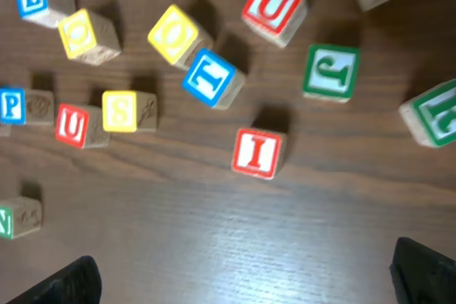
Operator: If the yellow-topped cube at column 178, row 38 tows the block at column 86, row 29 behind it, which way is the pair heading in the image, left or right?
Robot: right
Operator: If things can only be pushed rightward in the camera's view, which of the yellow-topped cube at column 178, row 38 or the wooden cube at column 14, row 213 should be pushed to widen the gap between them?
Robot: the yellow-topped cube
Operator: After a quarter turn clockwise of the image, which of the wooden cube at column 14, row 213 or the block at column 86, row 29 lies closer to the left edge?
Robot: the wooden cube
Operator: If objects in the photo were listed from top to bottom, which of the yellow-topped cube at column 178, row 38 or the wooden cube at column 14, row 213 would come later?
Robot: the wooden cube
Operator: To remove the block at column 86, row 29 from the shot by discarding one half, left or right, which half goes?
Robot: left
